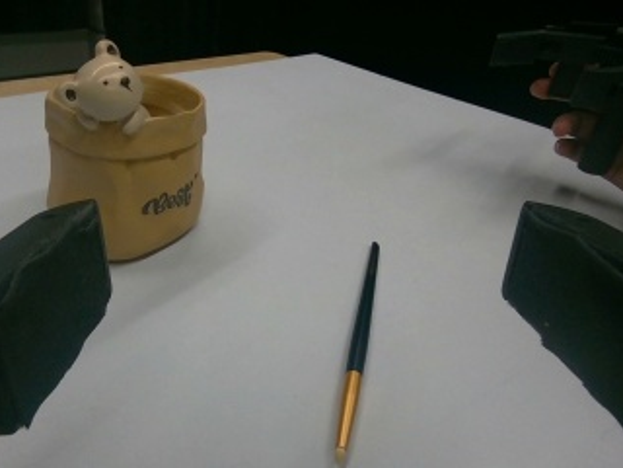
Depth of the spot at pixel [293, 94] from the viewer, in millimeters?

The camera is 522 mm from the spot at pixel [293, 94].

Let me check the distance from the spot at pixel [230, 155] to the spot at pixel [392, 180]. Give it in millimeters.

About 139 mm apart.

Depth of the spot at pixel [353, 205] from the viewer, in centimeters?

About 31.7 cm.

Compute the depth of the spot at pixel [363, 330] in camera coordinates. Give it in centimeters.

Maybe 20.5 cm.

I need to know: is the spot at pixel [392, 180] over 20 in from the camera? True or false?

False.

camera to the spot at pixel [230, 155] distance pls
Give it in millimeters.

349 mm.

